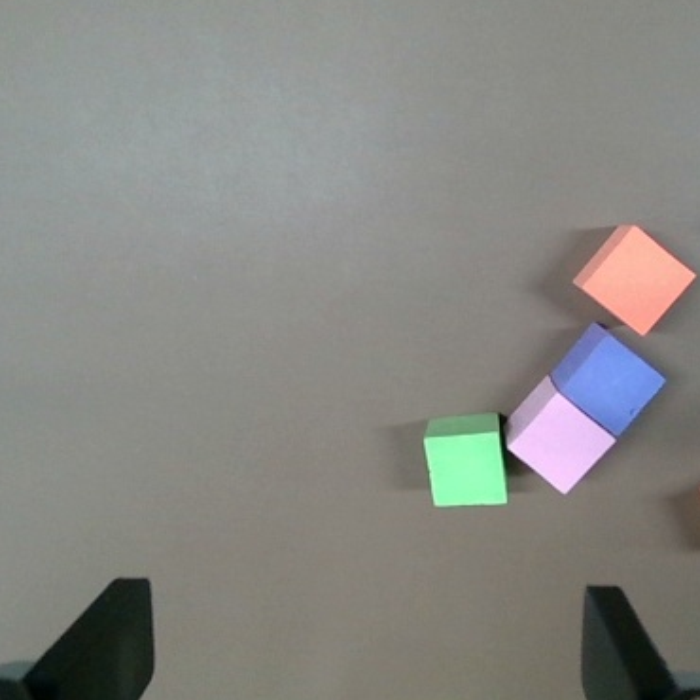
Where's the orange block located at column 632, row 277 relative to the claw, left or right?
right
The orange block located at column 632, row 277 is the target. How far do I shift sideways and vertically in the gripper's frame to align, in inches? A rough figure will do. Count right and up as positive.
(7, 3)
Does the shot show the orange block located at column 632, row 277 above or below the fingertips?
above
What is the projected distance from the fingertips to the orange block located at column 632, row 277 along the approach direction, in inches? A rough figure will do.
15
